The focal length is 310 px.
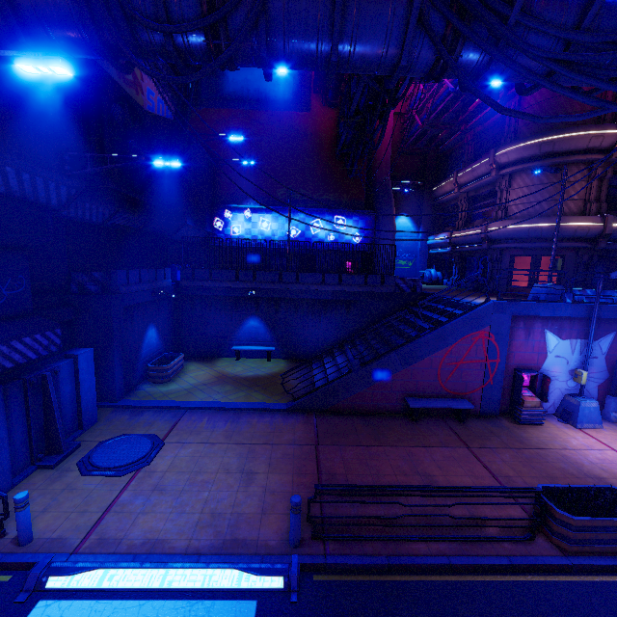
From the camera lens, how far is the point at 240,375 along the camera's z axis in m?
15.7

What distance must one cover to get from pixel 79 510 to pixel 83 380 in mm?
4351

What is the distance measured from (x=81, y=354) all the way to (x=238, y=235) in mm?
15575

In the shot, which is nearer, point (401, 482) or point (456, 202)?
point (401, 482)

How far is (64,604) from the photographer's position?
17.6ft

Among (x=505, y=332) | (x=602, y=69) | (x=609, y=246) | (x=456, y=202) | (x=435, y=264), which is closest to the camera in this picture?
(x=602, y=69)

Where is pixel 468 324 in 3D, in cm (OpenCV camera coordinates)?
(617, 62, 1193)

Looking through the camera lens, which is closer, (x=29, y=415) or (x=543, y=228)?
(x=29, y=415)

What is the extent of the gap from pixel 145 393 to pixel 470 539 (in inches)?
488

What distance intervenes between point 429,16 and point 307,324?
14100 millimetres

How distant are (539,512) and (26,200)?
1502 centimetres

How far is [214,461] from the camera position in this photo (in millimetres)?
9031

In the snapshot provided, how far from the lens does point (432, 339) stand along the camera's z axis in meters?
12.0

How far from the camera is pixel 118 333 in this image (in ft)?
39.7

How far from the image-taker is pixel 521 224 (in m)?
18.4

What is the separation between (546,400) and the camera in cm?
1181

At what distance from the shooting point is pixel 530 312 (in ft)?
39.1

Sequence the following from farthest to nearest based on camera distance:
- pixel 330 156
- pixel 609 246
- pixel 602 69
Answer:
pixel 330 156 > pixel 609 246 > pixel 602 69

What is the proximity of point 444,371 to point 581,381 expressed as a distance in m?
5.09

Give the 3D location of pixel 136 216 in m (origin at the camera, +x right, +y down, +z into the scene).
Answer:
(-8.69, -4.65, 15.57)

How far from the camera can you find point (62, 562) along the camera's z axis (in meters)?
5.89

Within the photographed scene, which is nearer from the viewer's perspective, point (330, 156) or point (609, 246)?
point (609, 246)

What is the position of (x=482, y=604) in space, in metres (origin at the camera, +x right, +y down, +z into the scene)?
(3.16, 5.38, 5.60)
